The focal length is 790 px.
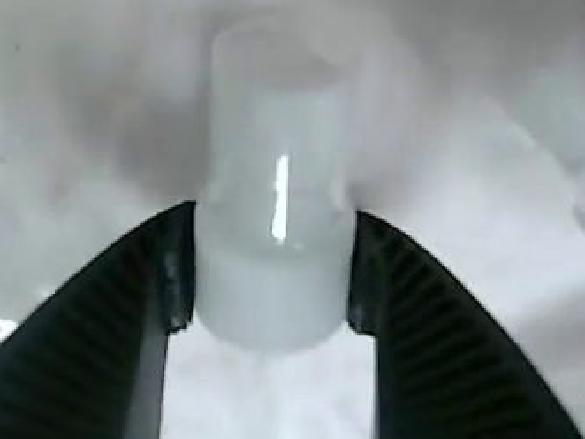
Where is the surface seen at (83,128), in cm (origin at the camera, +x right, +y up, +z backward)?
(-3.5, 1.5, -13.5)

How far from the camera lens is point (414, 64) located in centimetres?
12.6

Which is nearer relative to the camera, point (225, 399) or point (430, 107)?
point (430, 107)

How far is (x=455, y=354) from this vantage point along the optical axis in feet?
0.339

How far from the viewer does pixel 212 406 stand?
0.169 metres

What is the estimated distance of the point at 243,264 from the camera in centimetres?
12.5

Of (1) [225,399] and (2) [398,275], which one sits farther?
(1) [225,399]

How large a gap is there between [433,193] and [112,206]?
5.8 centimetres

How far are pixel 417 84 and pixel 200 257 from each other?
4.5 cm

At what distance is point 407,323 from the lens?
110mm

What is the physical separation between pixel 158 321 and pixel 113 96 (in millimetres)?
39

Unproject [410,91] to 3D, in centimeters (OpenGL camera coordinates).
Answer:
(1.9, 2.1, -12.9)

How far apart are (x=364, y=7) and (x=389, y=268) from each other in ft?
0.131

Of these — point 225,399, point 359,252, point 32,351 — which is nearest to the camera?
point 32,351

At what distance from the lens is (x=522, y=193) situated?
139mm

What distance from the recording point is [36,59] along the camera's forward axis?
0.418ft

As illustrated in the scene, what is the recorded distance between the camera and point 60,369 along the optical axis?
0.099m

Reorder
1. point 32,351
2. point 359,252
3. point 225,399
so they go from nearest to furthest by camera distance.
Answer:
point 32,351 → point 359,252 → point 225,399

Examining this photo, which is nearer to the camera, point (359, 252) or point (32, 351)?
point (32, 351)

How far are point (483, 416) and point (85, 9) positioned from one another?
82 mm

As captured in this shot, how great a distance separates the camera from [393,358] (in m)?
0.104

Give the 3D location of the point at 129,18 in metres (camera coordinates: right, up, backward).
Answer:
(-0.025, 0.031, -0.123)

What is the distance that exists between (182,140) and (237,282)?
2.7 cm
